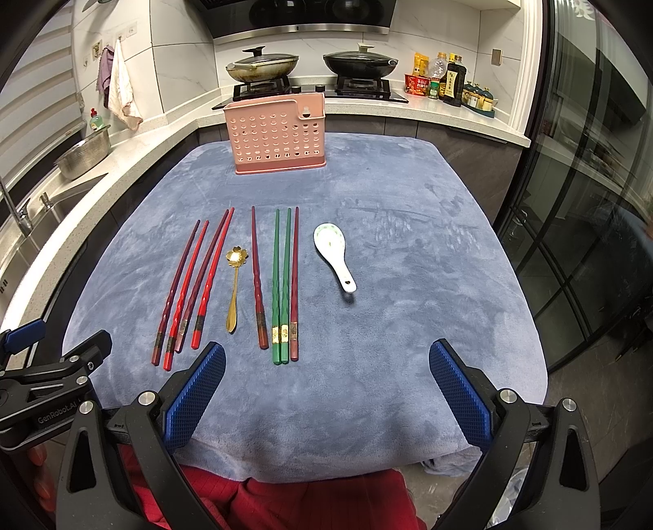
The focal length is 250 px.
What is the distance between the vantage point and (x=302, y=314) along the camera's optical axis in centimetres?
26.2

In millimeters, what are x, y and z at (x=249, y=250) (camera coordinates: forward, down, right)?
(324, -32, -105)

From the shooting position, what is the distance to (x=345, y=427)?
0.610ft

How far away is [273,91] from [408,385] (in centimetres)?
114.2

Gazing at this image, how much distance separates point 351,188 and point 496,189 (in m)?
0.90

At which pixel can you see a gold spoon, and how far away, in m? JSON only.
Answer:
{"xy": [234, 285], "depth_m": 0.286}

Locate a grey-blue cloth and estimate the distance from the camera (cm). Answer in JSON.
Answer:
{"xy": [408, 306], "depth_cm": 26.5}

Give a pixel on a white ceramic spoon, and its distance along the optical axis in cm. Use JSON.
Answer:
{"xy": [337, 255], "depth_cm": 30.2}

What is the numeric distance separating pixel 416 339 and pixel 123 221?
0.65 metres

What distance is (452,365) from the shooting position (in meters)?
0.09

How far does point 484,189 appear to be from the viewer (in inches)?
36.11

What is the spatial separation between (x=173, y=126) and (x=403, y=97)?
920 millimetres

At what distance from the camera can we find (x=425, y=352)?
0.750 ft

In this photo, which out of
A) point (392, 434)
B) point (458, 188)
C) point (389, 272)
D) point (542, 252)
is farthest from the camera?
point (542, 252)

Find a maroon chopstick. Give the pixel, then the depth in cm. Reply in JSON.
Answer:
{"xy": [257, 281], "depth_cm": 28.5}

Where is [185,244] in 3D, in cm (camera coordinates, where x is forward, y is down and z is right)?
(33.4, -4.5, -21.4)

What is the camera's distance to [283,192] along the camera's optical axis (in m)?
0.41

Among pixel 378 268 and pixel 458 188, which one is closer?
pixel 378 268

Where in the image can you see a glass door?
[592, 204]

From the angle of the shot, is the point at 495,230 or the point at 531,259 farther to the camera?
the point at 495,230

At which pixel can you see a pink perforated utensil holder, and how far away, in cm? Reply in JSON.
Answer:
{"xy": [276, 135], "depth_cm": 40.8}

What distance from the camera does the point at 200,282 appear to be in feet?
0.94

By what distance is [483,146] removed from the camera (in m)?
0.77
